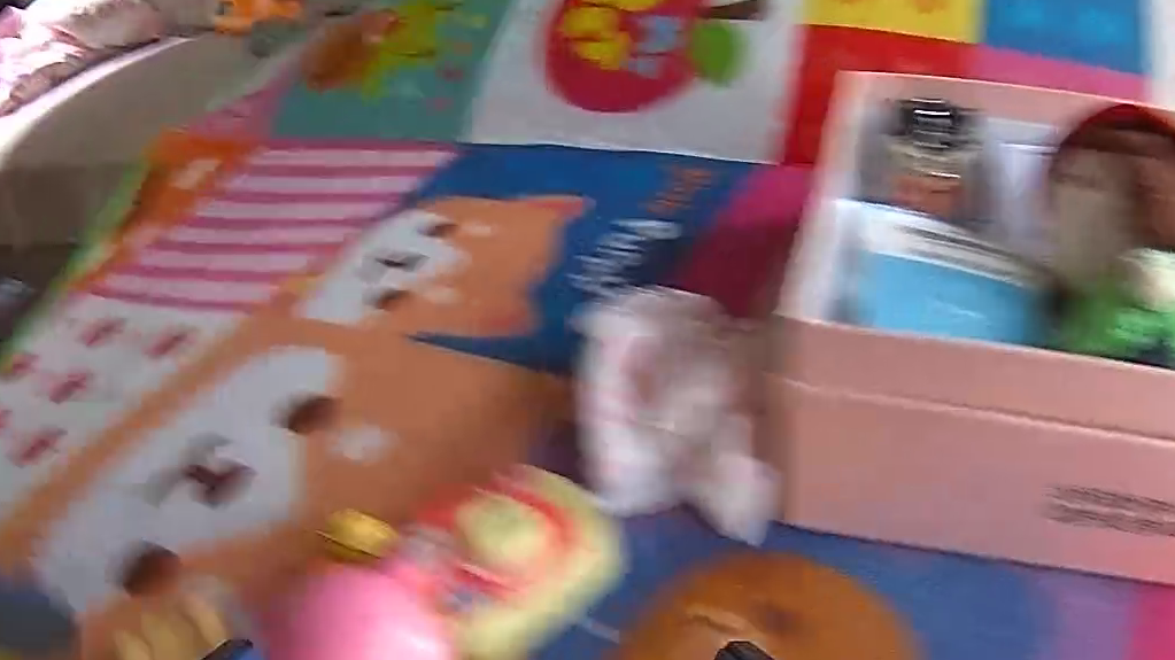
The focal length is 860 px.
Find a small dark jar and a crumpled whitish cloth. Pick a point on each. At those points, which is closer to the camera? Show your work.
Small dark jar: at (927, 158), depth ≈ 29.8 cm
Crumpled whitish cloth: at (662, 403), depth ≈ 24.3 cm
Comparison: 24.3 < 29.8
Answer: crumpled whitish cloth
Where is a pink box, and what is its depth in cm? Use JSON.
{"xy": [1048, 466], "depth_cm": 18.0}
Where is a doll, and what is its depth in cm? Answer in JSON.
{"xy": [1138, 261], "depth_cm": 17.0}
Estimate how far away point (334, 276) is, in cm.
42.1
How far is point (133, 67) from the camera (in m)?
1.545
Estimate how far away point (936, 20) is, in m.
0.368
